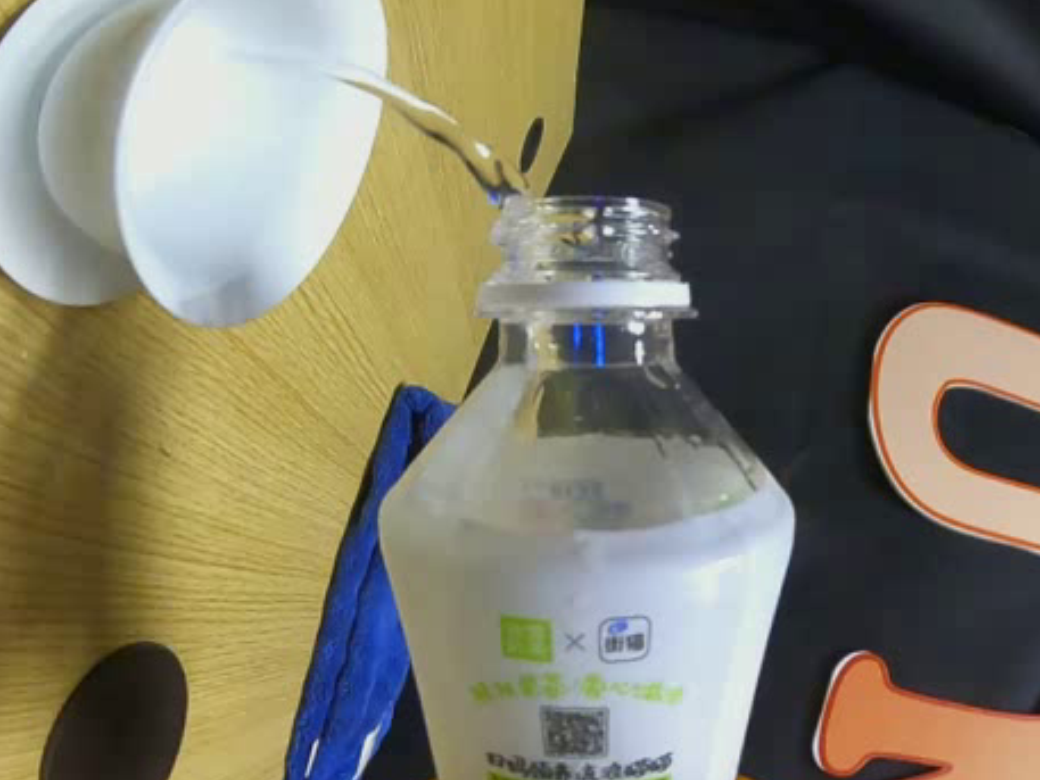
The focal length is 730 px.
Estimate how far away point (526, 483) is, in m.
0.09
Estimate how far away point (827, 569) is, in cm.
59.5
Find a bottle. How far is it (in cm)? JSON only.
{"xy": [588, 517], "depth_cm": 8.7}
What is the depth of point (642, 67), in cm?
75.8
